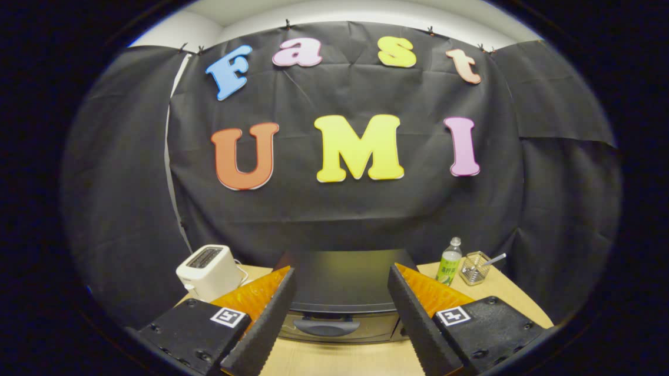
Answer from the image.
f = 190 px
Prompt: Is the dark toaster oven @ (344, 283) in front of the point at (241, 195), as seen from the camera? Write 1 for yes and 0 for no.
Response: 1

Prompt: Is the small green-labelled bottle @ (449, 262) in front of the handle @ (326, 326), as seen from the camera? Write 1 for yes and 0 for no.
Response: 0

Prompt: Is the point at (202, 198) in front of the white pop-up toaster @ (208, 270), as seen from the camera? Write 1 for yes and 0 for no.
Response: 0

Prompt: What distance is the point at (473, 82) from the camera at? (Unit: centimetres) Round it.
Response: 64 centimetres

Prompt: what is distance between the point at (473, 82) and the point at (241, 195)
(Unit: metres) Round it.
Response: 1.33 metres

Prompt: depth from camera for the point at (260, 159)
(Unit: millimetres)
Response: 712 millimetres

